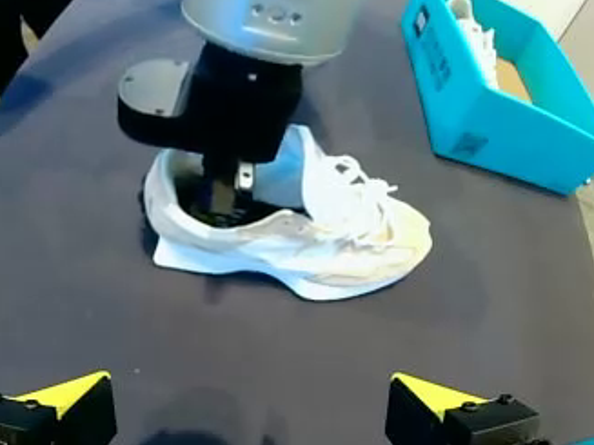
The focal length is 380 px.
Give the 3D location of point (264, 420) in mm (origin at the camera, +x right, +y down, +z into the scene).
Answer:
(-26, 180, 315)

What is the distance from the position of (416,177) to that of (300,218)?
0.822 feet

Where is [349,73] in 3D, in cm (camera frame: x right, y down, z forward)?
(8.7, -23.3, 56.7)

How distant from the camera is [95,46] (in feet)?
1.642

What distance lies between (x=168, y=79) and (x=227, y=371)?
0.837 ft

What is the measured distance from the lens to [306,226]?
1.024 feet

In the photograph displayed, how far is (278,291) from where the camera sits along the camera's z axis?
1.239 feet

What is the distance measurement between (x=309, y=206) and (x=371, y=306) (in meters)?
0.147

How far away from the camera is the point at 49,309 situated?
0.315 metres

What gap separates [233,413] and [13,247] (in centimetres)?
29.2

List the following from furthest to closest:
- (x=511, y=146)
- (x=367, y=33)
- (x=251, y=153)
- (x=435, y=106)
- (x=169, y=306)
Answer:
1. (x=367, y=33)
2. (x=435, y=106)
3. (x=511, y=146)
4. (x=169, y=306)
5. (x=251, y=153)

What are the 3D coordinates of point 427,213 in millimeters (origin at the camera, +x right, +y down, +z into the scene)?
(166, -13, 466)

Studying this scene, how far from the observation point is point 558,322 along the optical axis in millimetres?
437

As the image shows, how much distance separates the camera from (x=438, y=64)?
520 millimetres

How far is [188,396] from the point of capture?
310 millimetres

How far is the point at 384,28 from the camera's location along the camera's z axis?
0.670 metres

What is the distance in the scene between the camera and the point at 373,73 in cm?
58.2

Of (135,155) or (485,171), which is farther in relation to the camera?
(485,171)

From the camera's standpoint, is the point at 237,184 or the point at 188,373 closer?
the point at 237,184

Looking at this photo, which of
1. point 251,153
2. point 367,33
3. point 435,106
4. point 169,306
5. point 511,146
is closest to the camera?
point 251,153

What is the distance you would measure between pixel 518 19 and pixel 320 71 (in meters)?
0.491

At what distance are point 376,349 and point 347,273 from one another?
91mm

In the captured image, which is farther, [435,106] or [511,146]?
[435,106]
